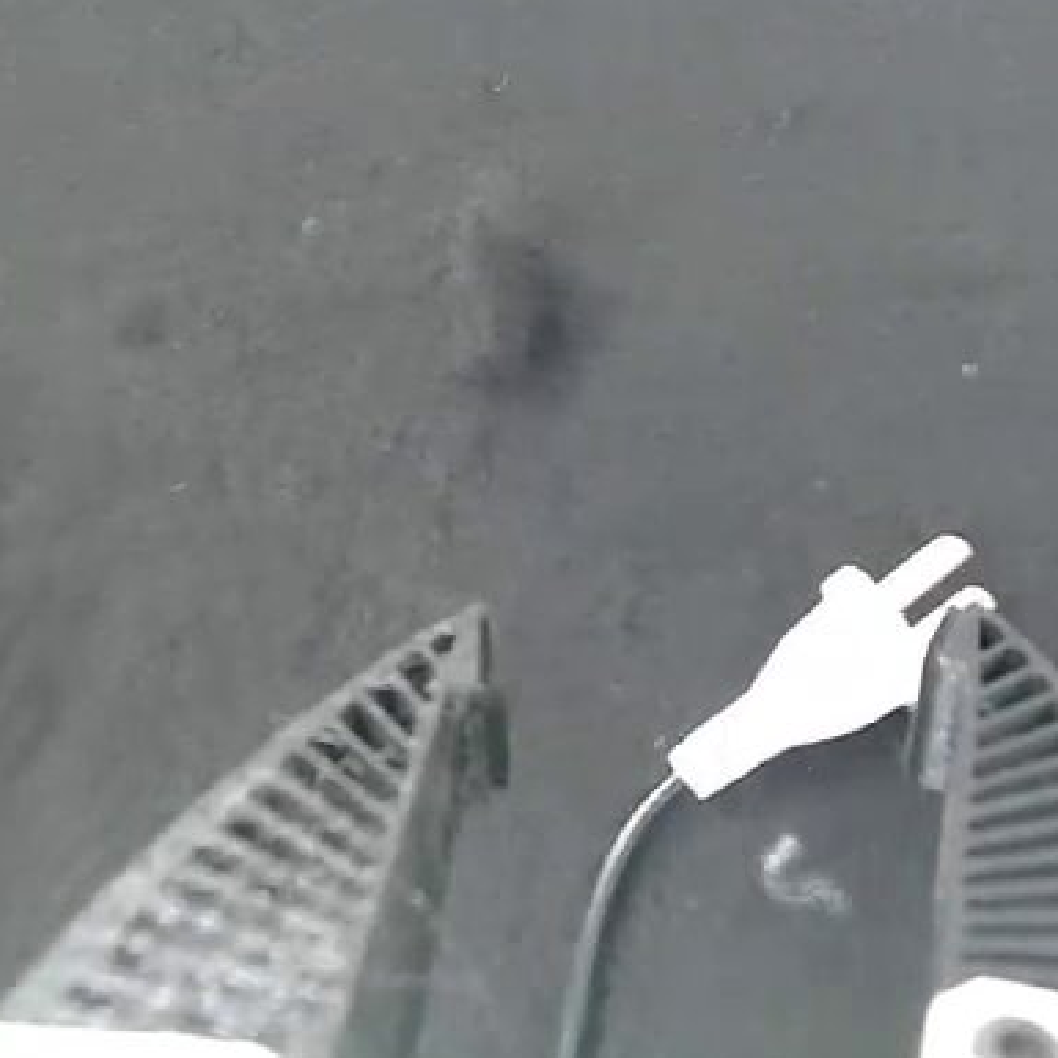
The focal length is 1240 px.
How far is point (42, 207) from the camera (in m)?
0.239
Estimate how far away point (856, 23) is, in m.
0.243
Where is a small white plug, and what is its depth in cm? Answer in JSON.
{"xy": [842, 669], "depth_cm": 19.2}
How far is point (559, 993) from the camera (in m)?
0.180
